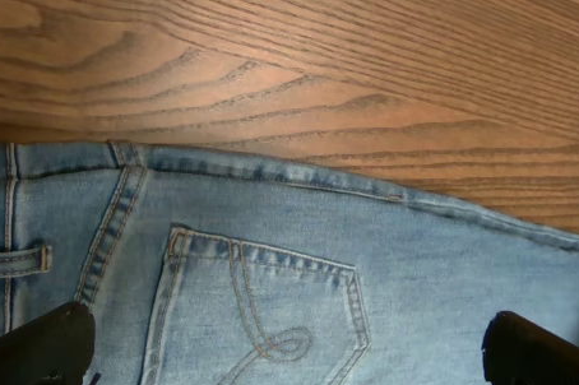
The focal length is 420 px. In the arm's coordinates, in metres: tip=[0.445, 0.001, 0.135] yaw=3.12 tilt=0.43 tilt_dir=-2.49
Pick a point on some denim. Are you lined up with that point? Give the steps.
Denim: at (288, 284)
Spot straight below the gripper: (202, 194)
Error right in the image ≈ 0.050 m
Error up in the image ≈ -0.059 m
Image right, in the arm's axes = (cos(yaw), sin(yaw)) = (cos(3.12), sin(3.12)) = (-1.000, 0.022)
Image up, in the arm's axes = (-sin(yaw), cos(yaw)) = (-0.022, -1.000)
Move = error right × image right + error up × image up = 0.050 × (-1.000, 0.022) + (-0.059) × (-0.022, -1.000) = (-0.049, 0.060) m
New position = tip + move = (0.445, 0.001) + (-0.049, 0.060) = (0.396, 0.061) m
Distance to move = √((-0.049)² + 0.060²) = 0.077 m
Lined up (within 0.02 m)? 0.077 ≥ 0.02, so no
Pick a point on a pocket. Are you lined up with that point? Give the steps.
Pocket: at (258, 343)
Spot straight below the gripper: (202, 194)
Error right in the image ≈ 0.029 m
Error up in the image ≈ -0.092 m
Image right, in the arm's axes = (cos(yaw), sin(yaw)) = (cos(3.12), sin(3.12)) = (-1.000, 0.022)
Image up, in the arm's axes = (-sin(yaw), cos(yaw)) = (-0.022, -1.000)
Move = error right × image right + error up × image up = 0.029 × (-1.000, 0.022) + (-0.092) × (-0.022, -1.000) = (-0.027, 0.093) m
New position = tip + move = (0.445, 0.001) + (-0.027, 0.093) = (0.418, 0.094) m
Distance to move = √((-0.027)² + 0.093²) = 0.097 m
Lined up (within 0.02 m)? 0.097 ≥ 0.02, so no
